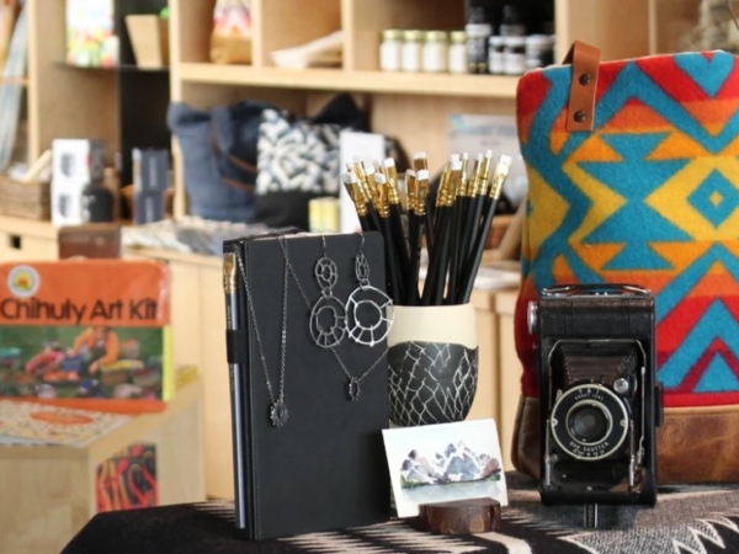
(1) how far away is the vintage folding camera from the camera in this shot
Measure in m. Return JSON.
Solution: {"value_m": 1.84}
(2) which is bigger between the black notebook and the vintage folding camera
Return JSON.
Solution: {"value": "black notebook"}
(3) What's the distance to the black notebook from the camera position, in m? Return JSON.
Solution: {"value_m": 1.81}
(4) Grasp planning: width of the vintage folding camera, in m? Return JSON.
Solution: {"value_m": 0.09}
